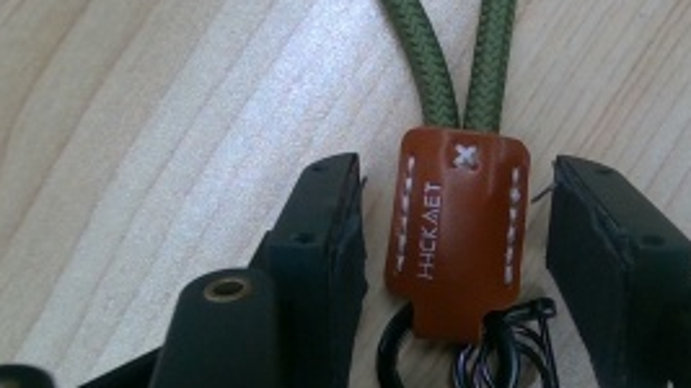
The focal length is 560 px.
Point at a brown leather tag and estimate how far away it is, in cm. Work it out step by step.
Position in the image: (461, 190)
Edges: (446, 341), (466, 130)
Apparent size = √((466 - 446)² + (341 - 130)²) = 212 px
Physical size ≈ 4.0 cm
Depth = focal length · physical size / apparent size = 560 · 4.0 / 212 = 10.6 cm
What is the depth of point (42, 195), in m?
0.11
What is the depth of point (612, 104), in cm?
11.9
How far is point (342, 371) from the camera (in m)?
0.08
